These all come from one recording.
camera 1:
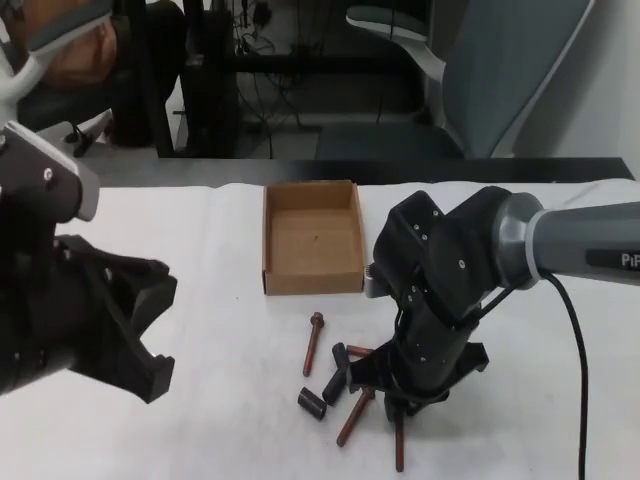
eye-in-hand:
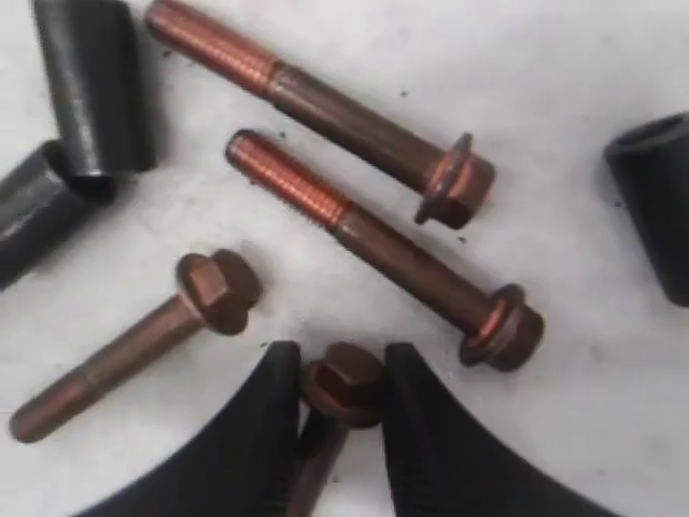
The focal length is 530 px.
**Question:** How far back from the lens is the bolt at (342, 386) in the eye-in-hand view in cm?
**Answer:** 10.4

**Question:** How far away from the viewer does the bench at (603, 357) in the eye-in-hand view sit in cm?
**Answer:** 11.9

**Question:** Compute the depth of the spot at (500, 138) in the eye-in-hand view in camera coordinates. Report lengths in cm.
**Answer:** 11.1

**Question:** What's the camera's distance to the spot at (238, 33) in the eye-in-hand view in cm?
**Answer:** 11.2

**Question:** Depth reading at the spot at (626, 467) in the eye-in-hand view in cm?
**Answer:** 12.4

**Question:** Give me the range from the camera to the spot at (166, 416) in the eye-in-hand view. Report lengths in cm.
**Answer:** 13.3

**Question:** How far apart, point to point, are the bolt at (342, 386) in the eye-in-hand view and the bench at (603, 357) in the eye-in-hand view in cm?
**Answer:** 6.0

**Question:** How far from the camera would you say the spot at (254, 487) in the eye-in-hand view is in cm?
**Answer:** 6.5

